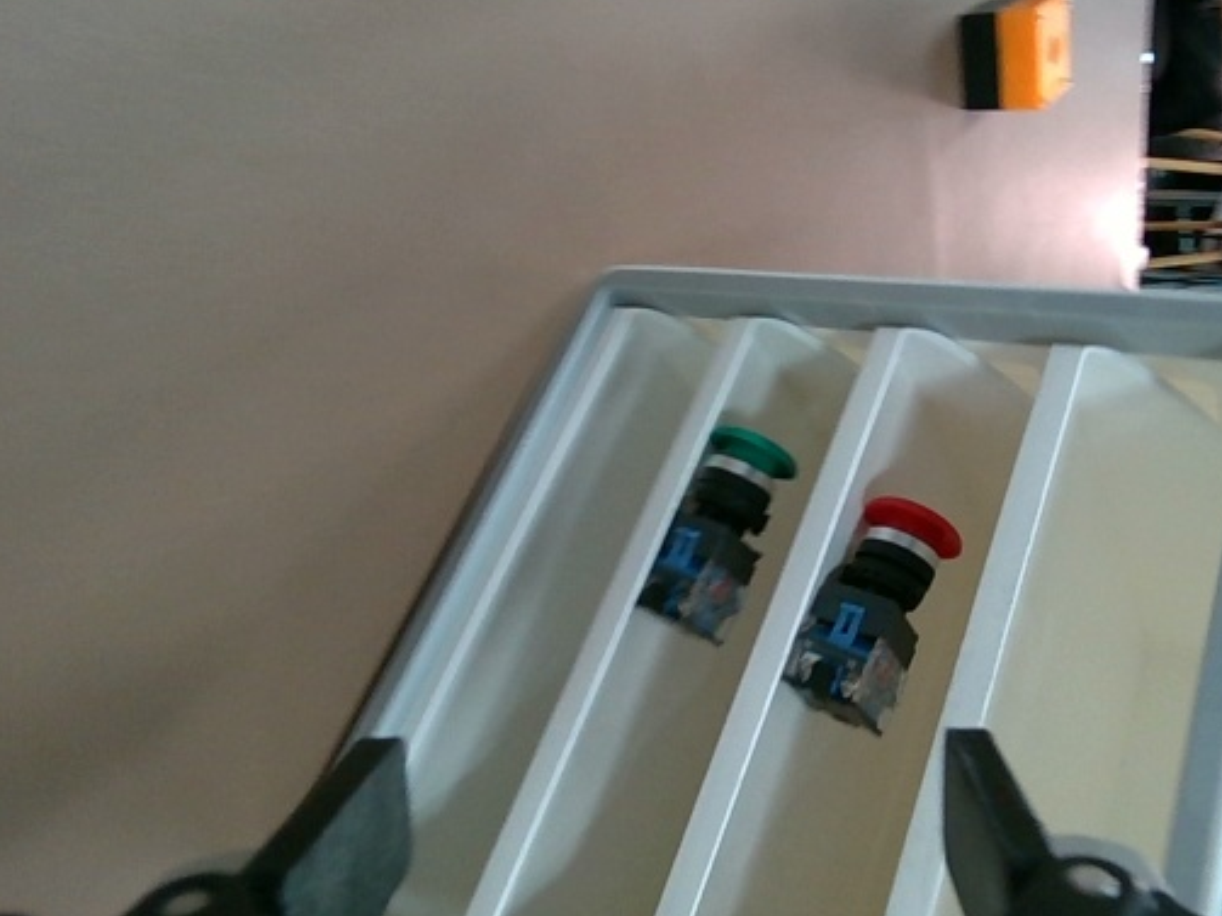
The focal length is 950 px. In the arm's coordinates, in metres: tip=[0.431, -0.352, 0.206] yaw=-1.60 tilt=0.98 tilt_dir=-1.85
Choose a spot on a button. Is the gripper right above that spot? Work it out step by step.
Button: pixel (873, 608)
Where the gripper would land: (121, 506)
Gap right in the image ≈ 0.151 m
Gap up in the image ≈ -0.053 m
Image right, in the arm's axes = (cos(yaw), sin(yaw)) = (cos(-1.60), sin(-1.60)) = (-0.029, -1.000)
Image up, in the arm's axes = (-sin(yaw), cos(yaw)) = (1.000, -0.029)
Move = gap right * image right + gap up * image up = 0.151 * (-0.029, -1.000) + (-0.053) * (1.000, -0.029) = (-0.057, -0.149) m
Target = tip + move = (0.431, -0.352) + (-0.057, -0.149) = (0.374, -0.501) m
Distance to move = sqrt((-0.057)^2 + (-0.149)^2) = 0.160 m
Lined up (within 0.02 m)? 0.160 >= 0.02, so no
